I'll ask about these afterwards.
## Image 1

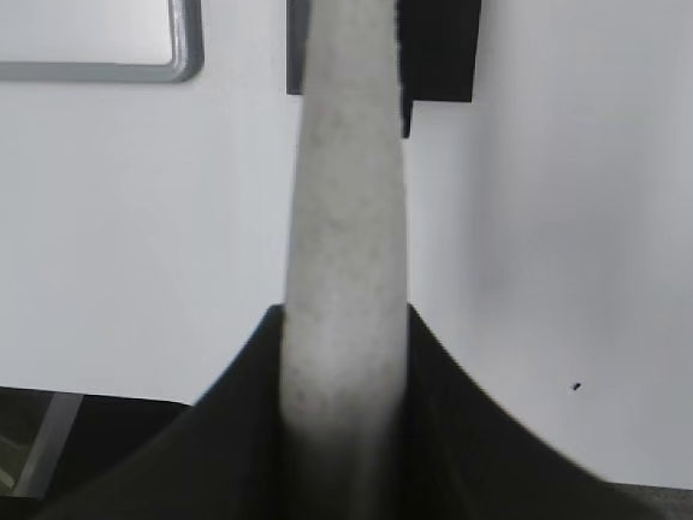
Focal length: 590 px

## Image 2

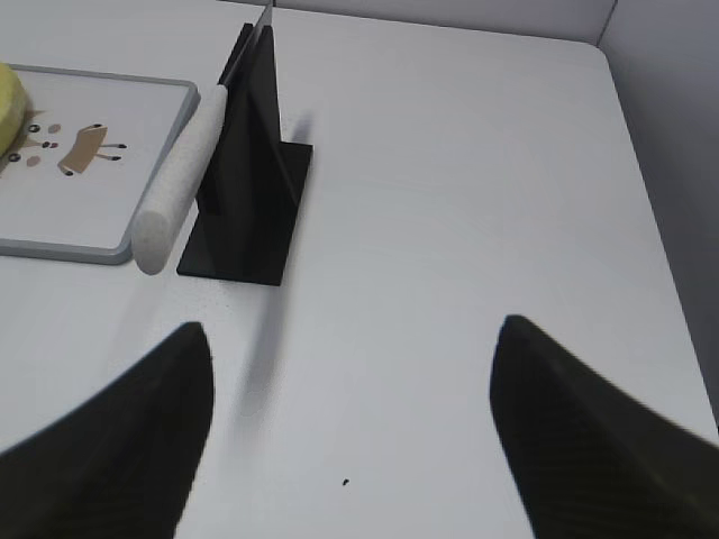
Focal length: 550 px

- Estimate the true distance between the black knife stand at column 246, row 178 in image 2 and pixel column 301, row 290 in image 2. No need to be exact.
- The distance is about 4 in.
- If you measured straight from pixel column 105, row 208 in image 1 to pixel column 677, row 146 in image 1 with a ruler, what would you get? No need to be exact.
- Estimated: 10 in.
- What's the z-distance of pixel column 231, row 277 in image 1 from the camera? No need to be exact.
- The depth is 11 in.
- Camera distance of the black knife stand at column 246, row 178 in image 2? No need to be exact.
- 16 in or so.
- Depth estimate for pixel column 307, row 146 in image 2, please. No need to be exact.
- That's 20 in.
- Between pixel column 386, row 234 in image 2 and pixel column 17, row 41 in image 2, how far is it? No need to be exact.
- Roughly 18 in in a straight line.
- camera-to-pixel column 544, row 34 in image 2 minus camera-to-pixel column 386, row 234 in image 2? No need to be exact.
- The gap is 8 in.
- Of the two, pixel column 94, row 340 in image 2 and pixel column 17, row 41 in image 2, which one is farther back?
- My answer is pixel column 17, row 41 in image 2.
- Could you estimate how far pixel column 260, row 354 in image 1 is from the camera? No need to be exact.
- Close to 4 in.
